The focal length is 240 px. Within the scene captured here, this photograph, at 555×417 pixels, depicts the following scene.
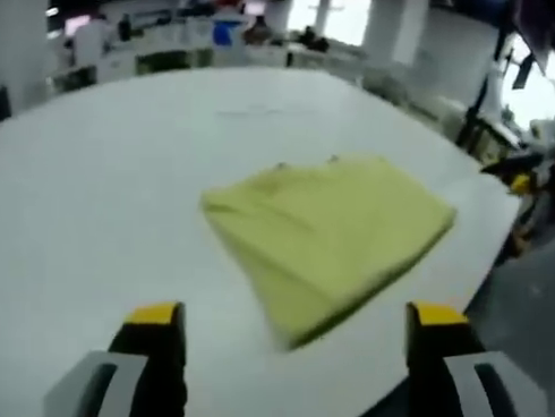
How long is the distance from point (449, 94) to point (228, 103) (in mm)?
4789

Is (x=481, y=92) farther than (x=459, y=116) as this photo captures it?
No

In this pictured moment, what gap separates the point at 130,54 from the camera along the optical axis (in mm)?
1540

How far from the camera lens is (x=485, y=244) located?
311mm

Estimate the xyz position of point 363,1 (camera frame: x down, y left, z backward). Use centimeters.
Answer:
(-438.4, -171.7, -345.3)

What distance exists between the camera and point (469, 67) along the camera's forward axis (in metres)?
2.79

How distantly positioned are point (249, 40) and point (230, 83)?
1.84m

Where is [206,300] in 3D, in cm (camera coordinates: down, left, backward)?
(8.5, 6.7, -20.6)

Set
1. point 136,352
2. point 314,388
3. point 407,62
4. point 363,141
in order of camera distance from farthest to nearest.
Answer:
point 407,62 → point 363,141 → point 314,388 → point 136,352

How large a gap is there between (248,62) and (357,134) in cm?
203.8

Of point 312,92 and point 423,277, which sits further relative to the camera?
point 312,92

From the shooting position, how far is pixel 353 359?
0.18 meters

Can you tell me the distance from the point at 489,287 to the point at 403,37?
4.50 meters

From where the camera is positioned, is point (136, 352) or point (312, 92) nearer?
point (136, 352)

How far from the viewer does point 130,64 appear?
1.59m

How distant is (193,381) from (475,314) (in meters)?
0.33

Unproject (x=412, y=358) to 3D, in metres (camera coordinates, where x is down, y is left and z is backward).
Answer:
(0.062, -0.054, -0.073)

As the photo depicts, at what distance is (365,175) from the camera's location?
0.40 m

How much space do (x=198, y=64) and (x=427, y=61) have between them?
4.24m

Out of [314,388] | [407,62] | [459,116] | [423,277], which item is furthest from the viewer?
[407,62]

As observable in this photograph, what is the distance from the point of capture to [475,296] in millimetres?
231

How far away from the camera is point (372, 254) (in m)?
0.27

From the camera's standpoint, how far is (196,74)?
0.83 m
